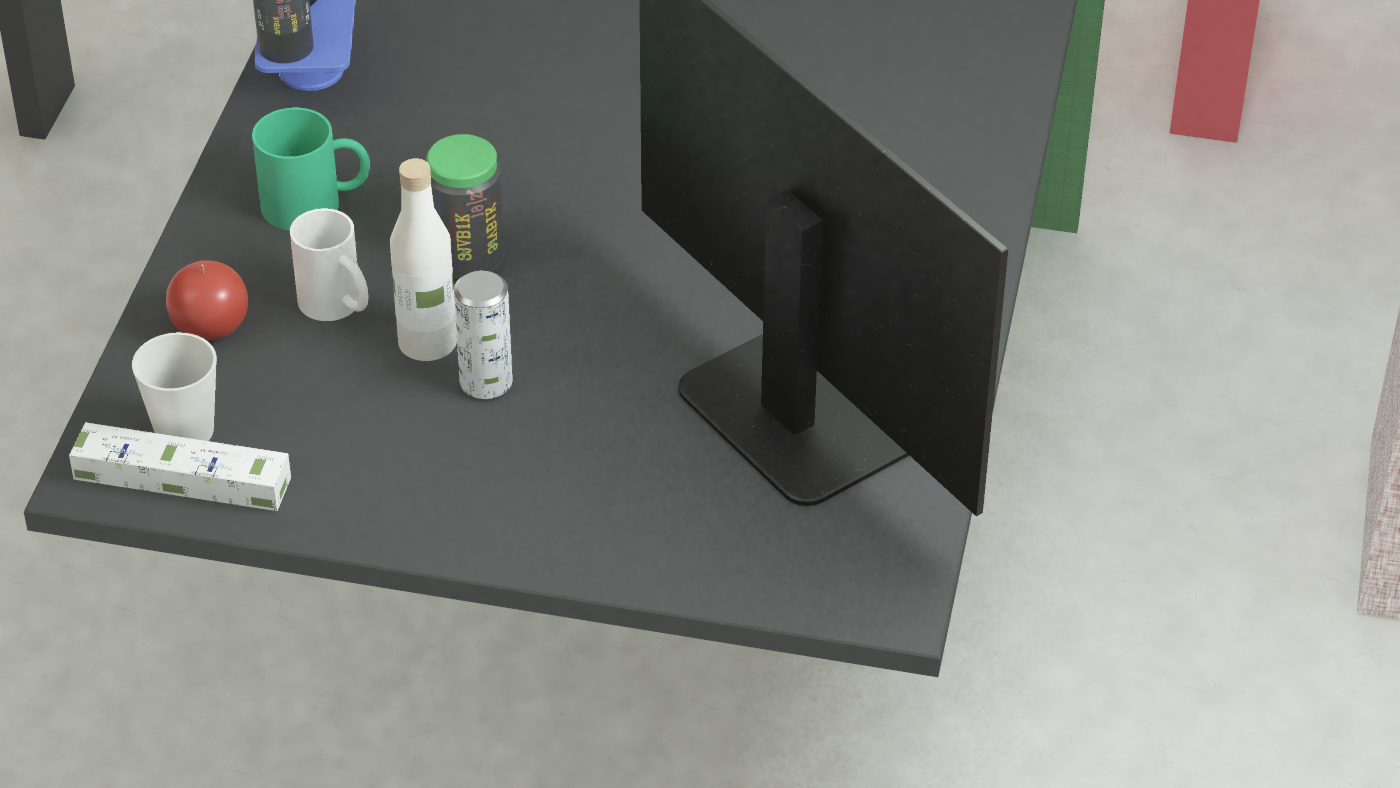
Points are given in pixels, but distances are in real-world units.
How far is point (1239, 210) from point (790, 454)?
163.7cm

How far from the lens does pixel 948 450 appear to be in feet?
9.840

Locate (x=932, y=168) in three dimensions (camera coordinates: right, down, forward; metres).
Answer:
(0.252, -0.245, 3.495)

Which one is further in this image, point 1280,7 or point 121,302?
point 1280,7

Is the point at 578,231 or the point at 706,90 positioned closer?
the point at 706,90

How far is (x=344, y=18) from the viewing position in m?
3.556

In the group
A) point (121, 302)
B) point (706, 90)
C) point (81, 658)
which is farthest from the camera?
point (121, 302)

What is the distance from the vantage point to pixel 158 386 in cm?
318.5

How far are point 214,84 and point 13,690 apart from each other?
1.190 metres

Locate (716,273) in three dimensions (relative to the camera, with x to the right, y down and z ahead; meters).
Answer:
(0.017, -0.121, 3.237)

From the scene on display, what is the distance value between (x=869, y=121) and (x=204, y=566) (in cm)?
112.3

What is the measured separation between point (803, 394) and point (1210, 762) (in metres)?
1.005

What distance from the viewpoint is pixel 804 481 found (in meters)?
3.142

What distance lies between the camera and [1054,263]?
14.881ft

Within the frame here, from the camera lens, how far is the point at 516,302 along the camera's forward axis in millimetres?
3338

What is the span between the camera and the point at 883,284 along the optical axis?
9.740 ft

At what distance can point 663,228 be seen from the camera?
3293mm

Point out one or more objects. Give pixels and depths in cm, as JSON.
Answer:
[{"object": "monitor", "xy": [817, 269], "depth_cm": 304.8}, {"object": "mug", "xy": [299, 164], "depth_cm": 335.3}]
